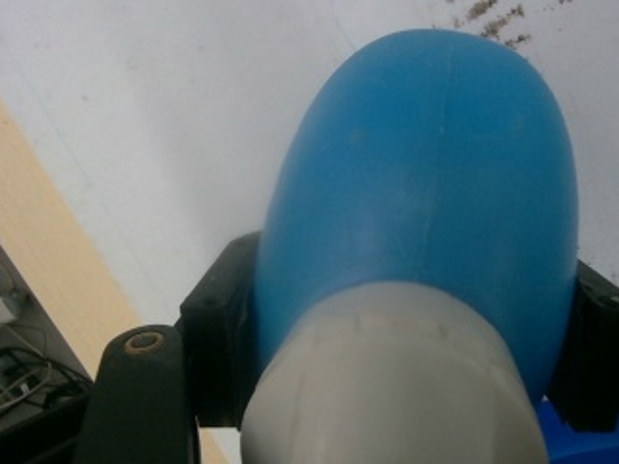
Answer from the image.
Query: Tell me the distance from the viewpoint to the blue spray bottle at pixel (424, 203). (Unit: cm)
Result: 7.2
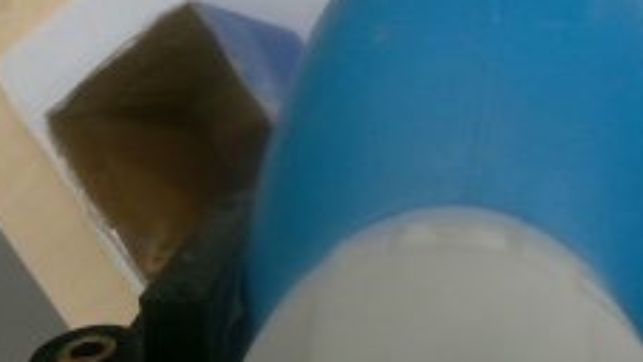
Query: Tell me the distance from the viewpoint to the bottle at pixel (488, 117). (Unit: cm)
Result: 7.3
